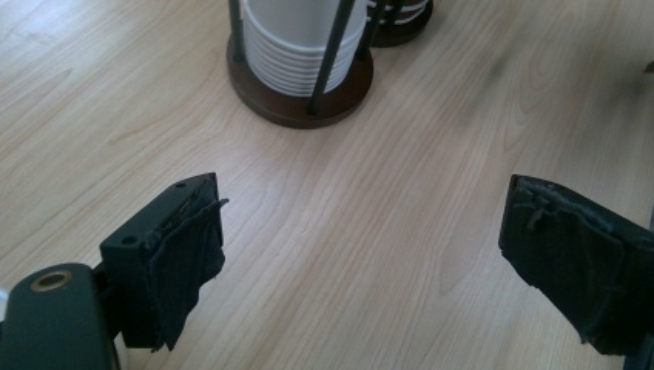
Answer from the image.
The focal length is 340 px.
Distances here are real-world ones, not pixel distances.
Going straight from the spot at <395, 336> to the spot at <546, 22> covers 13.1 inches.
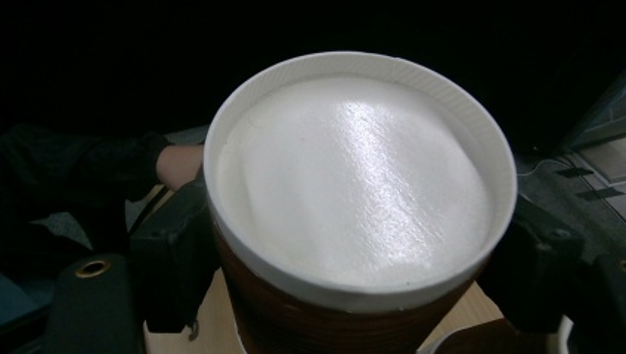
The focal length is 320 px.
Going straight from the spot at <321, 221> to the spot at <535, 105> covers 70.8 inches.
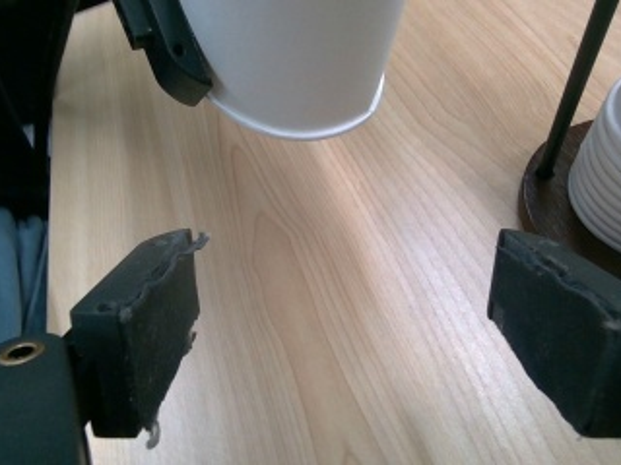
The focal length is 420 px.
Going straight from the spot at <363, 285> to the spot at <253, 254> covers 2.4 inches.
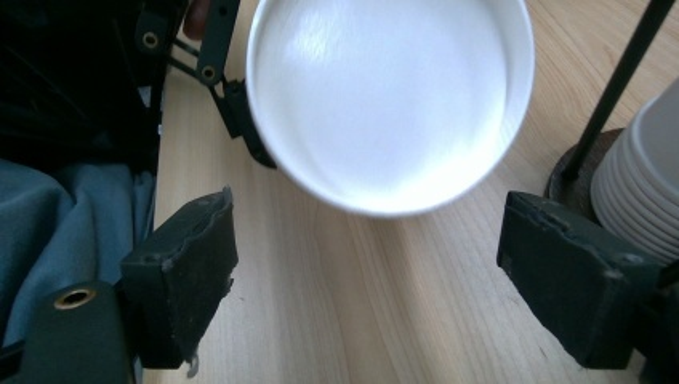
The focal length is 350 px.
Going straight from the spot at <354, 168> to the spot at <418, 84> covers 1.6 inches.
